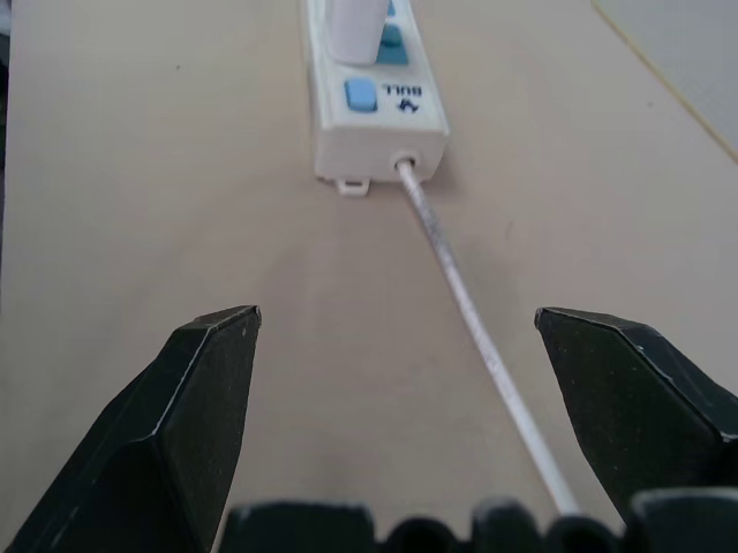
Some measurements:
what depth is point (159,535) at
About 2.4 inches.
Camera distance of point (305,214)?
About 8.7 inches.
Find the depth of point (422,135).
About 8.1 inches.
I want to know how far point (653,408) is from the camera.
About 2.6 inches.
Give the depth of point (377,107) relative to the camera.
About 8.0 inches.
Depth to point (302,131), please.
About 9.7 inches.
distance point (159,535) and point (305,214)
About 6.8 inches.
